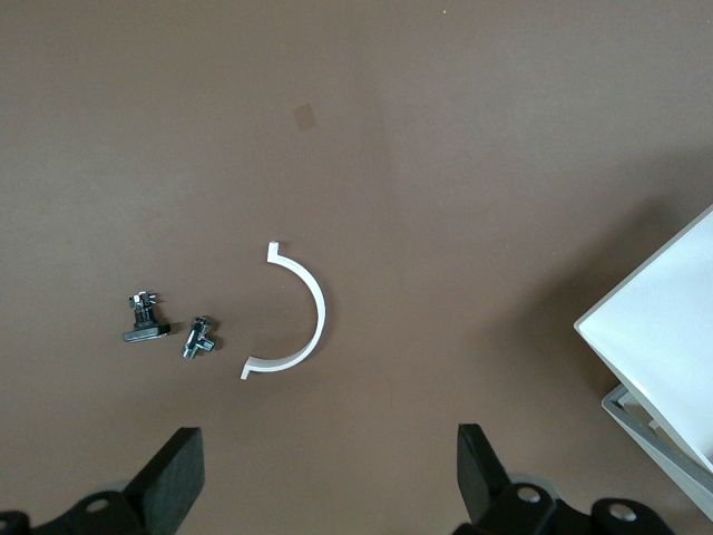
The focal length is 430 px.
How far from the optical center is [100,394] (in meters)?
0.619

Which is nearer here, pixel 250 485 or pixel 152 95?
pixel 152 95

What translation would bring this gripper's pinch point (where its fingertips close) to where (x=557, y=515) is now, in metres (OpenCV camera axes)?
(0.057, -0.005, -0.064)

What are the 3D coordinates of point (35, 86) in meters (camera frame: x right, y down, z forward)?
(-0.416, -0.238, 0.549)

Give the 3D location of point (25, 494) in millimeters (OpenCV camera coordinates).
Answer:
(-503, 333, 646)

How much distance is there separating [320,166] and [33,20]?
1.301ft

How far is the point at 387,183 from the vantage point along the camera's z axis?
564 millimetres

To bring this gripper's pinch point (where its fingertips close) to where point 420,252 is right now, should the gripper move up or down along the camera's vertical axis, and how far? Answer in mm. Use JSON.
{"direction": "up", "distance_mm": 89}

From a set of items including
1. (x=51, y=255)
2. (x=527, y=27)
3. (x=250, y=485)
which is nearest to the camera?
(x=527, y=27)

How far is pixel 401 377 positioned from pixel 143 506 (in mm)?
516

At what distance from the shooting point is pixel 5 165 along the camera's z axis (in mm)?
566

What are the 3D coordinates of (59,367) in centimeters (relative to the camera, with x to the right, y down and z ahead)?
(-43.0, 13.6, 61.3)

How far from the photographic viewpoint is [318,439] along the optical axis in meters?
0.626

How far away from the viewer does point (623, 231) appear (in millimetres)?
570

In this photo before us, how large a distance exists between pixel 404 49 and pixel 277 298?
360mm

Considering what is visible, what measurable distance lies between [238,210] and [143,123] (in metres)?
0.164

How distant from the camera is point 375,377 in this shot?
0.609 meters

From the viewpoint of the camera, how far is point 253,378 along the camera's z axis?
61.2 centimetres

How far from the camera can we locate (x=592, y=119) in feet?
1.795

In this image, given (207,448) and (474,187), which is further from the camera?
(207,448)

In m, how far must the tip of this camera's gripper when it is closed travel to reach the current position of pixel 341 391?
0.462

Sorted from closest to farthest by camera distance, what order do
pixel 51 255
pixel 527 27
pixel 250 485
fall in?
pixel 527 27 → pixel 51 255 → pixel 250 485

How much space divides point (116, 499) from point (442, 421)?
565 mm

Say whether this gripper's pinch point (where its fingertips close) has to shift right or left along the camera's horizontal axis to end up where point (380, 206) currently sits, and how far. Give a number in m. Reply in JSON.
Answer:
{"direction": "right", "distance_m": 0.037}

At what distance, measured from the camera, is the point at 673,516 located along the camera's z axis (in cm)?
63.9

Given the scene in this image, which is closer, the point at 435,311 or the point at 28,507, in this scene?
the point at 435,311

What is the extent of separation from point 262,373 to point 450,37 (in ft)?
1.669
